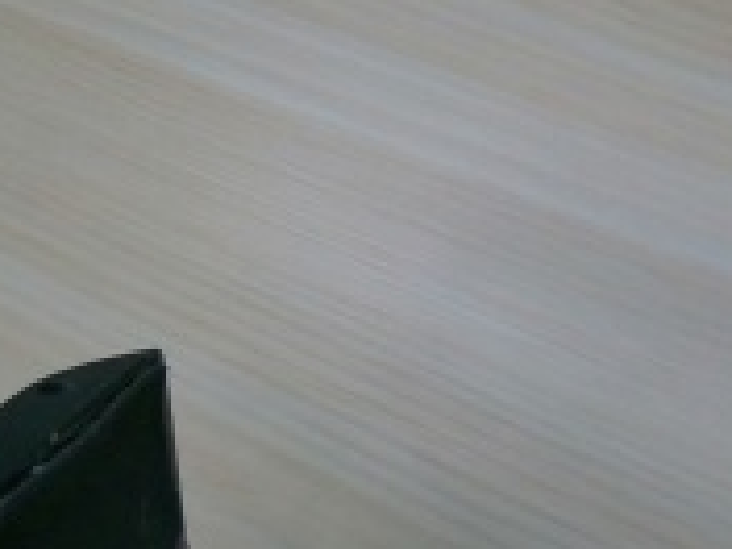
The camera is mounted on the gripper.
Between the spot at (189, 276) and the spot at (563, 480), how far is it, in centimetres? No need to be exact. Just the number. 7
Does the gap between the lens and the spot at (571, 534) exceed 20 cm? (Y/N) N
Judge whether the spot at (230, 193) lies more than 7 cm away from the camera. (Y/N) Y
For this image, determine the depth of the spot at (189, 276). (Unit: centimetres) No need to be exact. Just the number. 15
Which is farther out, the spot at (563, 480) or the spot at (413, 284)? spot at (413, 284)
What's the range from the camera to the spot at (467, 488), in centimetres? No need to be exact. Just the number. 12
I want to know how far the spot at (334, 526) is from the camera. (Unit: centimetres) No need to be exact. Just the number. 12
